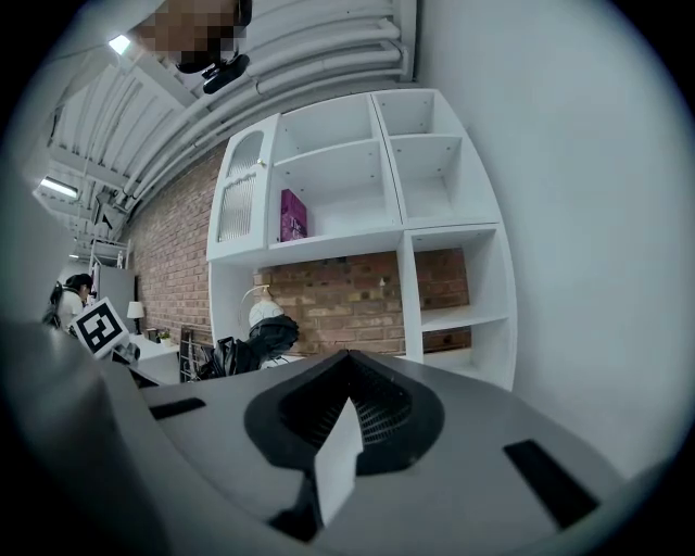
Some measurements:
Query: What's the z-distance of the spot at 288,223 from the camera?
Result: approx. 0.564 m
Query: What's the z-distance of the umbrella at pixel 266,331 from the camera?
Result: approx. 0.300 m
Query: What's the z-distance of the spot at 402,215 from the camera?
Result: approx. 0.414 m
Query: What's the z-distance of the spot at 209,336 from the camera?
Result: approx. 0.866 m
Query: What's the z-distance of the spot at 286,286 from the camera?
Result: approx. 0.796 m
